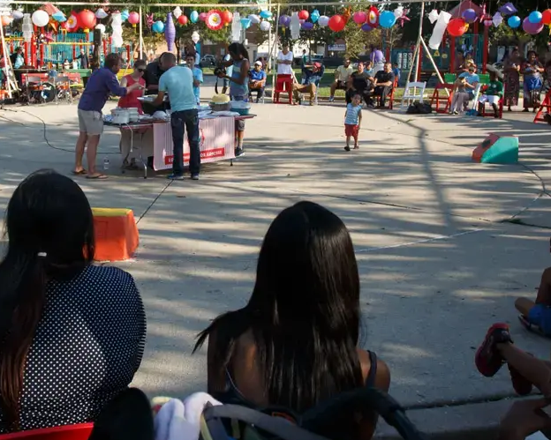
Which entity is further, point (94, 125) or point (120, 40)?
point (120, 40)

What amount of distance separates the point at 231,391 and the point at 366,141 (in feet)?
41.3

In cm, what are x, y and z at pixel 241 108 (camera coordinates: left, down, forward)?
(58, -188, 1181)

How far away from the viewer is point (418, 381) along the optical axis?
13.5 ft

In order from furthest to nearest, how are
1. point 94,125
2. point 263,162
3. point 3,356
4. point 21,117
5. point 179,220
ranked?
point 21,117 → point 263,162 → point 94,125 → point 179,220 → point 3,356

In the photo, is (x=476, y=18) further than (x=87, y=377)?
Yes

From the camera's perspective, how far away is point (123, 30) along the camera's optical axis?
108 ft

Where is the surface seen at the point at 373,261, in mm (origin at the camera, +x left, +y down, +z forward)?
(-816, 340, 6257)

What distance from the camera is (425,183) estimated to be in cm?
1000

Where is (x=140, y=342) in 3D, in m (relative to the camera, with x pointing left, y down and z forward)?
(0.41, 0.37, 2.17)

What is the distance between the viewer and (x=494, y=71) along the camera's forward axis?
946 inches

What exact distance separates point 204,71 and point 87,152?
4000 centimetres

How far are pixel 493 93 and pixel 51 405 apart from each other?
23374mm

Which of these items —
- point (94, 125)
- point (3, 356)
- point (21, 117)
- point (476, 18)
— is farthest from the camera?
point (476, 18)

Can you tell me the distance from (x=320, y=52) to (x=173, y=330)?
70.1 metres

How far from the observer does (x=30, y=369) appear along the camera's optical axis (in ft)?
6.27

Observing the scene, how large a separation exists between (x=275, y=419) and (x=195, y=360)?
8.68ft

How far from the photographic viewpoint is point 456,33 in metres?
20.5

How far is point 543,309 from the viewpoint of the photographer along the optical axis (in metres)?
4.58

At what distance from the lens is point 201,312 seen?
16.0ft

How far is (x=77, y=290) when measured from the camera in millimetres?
2057

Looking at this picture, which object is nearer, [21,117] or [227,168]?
[227,168]

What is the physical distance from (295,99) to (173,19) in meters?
5.98
